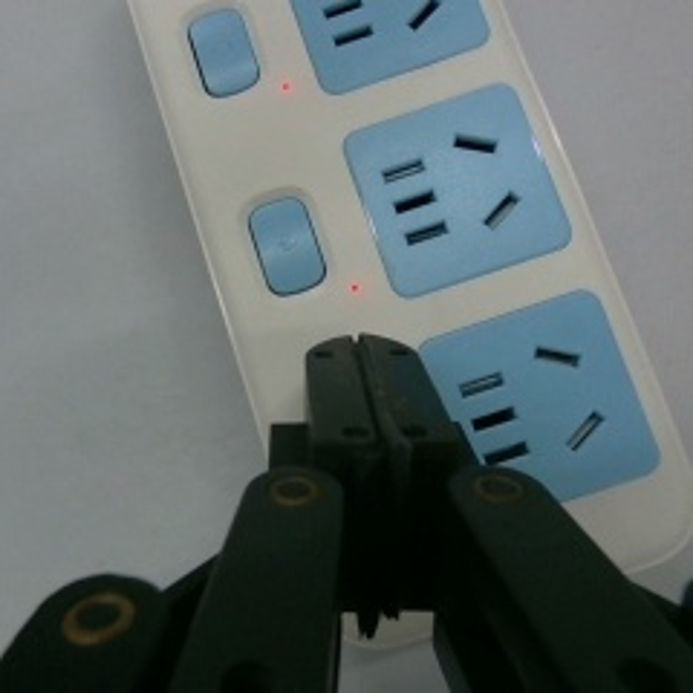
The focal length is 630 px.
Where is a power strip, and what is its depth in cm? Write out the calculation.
Location: (388, 209)
Edges: (236, 344), (584, 205)
Apparent size = √((584 − 236)² + (344 − 205)²) = 375 px
Physical size ≈ 6.9 cm
Depth = focal length × physical size ÷ apparent size = 630 × 6.9 ÷ 375 = 11.6 cm
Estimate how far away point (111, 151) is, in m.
0.15
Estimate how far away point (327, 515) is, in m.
0.07
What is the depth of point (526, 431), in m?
0.11
